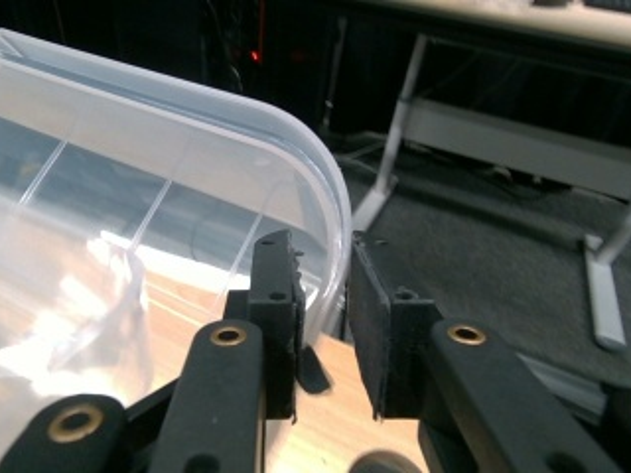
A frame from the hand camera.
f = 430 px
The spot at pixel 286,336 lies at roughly 0.078 meters from the camera.
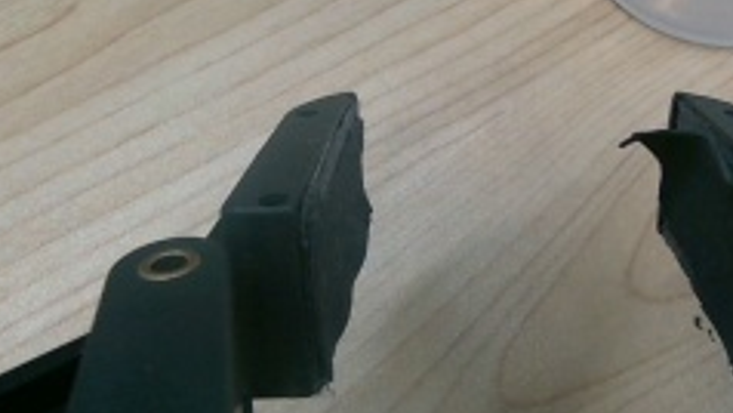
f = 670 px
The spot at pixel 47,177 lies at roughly 0.148 meters from the camera.
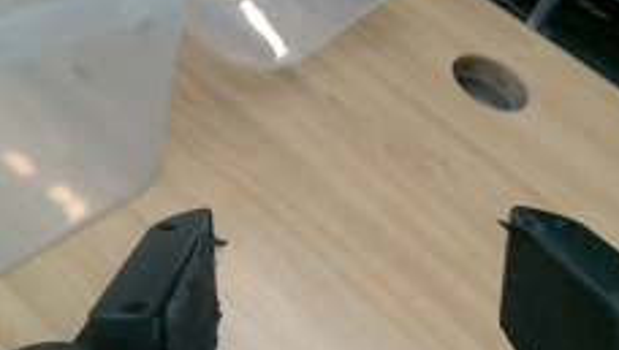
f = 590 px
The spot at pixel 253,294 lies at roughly 0.220 meters from the camera.
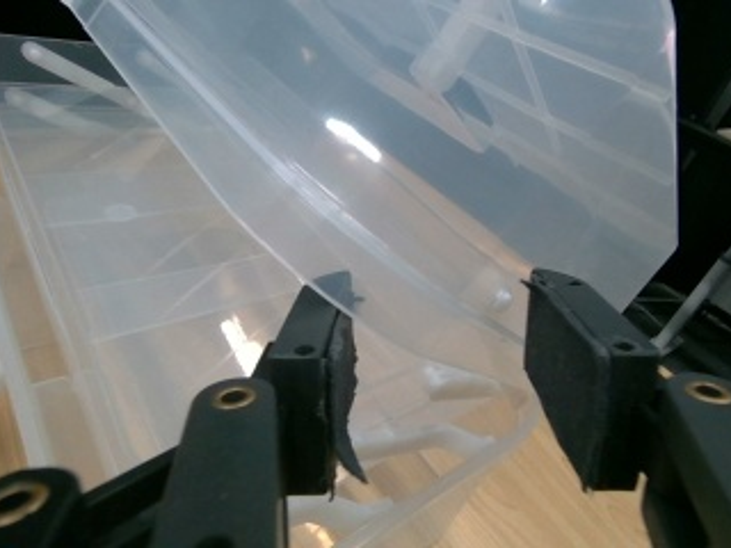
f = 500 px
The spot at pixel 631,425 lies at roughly 0.071 meters from the camera.
